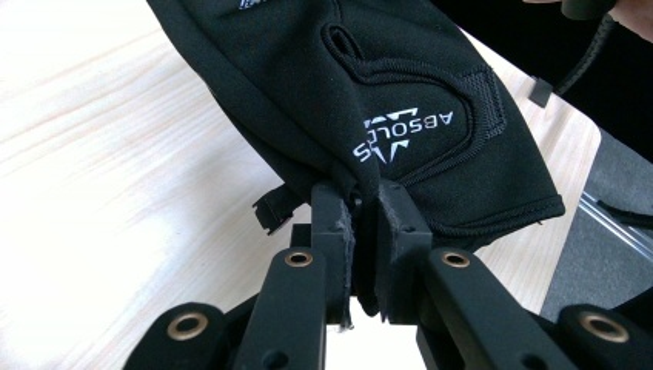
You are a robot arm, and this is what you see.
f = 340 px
distance camera to the surface at (601,324): 0.056 meters.
farther from viewpoint the surface at (331,142) vs the surface at (111,190): The surface at (111,190).
closer one (the surface at (539,105), the surface at (478,158)): The surface at (478,158).
